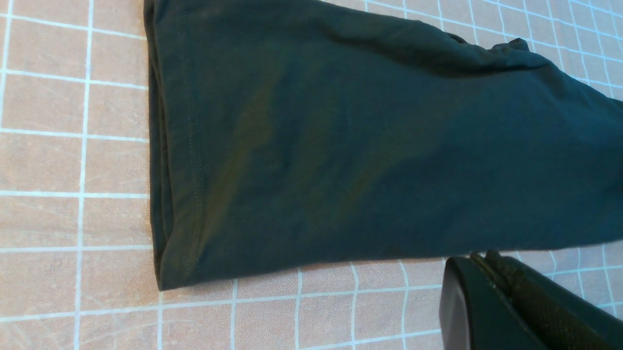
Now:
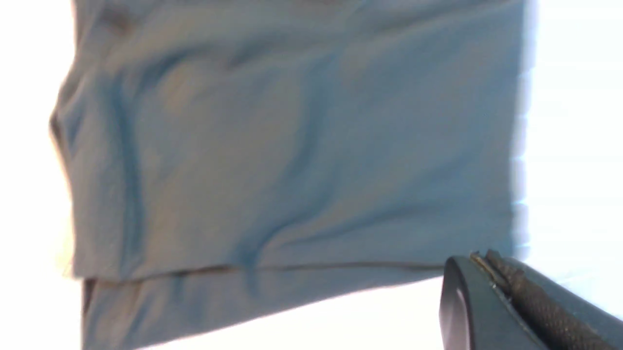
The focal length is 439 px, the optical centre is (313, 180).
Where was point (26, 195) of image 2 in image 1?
[122, 191]
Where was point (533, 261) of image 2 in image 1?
[528, 259]
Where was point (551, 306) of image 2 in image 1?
on the gripper
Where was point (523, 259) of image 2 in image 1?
[519, 257]
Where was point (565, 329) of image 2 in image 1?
on the gripper
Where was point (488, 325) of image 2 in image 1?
on the gripper
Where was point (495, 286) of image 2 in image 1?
on the gripper
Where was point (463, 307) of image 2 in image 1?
on the gripper
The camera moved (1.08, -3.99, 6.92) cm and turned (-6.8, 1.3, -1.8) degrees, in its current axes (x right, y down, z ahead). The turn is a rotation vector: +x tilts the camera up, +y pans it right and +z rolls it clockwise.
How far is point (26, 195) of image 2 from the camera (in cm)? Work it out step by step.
Same point in image 1: (122, 191)
Lens distortion: small
Corrected for the turn = (122, 191) rotated by (6.8, -1.3, 1.8) degrees = (110, 132)
Disparity in x = 110 − 26 = 84 px
Pixels from centre = 110 − 313 = -203 px
Depth = (focal length × move right − pixels from centre × move ahead) ÷ disparity = (439 × 1.08 − (-203) × 6.92) ÷ 84 = (474.12 − (-1404.76)) ÷ 84 = 1878.88 ÷ 84 = 22.4 cm
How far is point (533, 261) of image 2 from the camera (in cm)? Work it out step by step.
Same point in image 1: (528, 259)
Lens distortion: small
Corrected for the turn = (528, 259) rotated by (6.8, -1.3, 1.8) degrees = (511, 212)
Disparity in y = 212 − 261 = -49 px
Pixels from centre = 212 − 180 = 32 px
Depth = (focal length × move down − pixels from centre × move ahead) ÷ disparity = (439 × (-3.99) − 32 × 6.92) ÷ (-49) = (-1751.61 − 221.44) ÷ (-49) = -1973.05 ÷ (-49) = 40.3 cm
